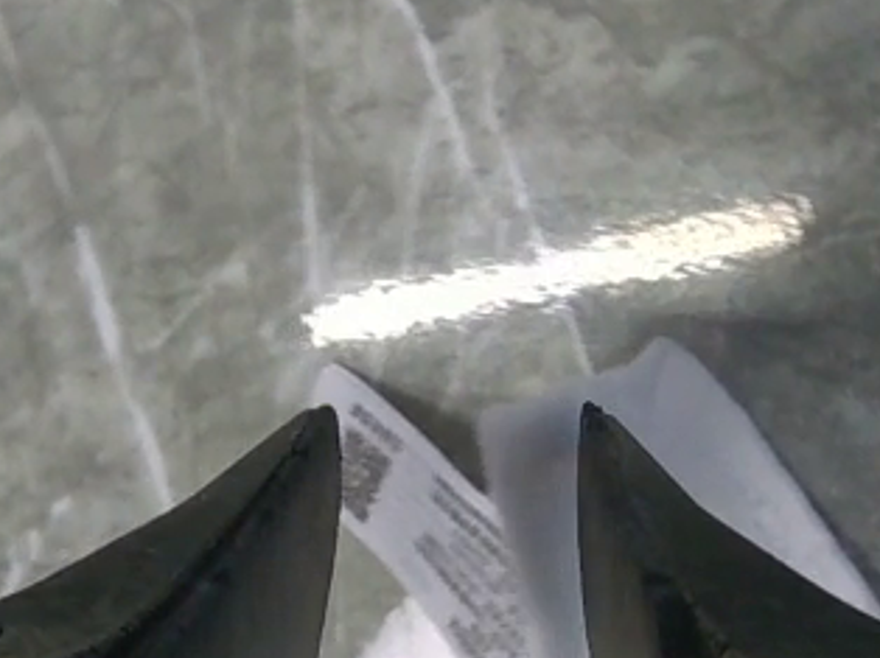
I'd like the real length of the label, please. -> I'd put the label at 2.7 inches.
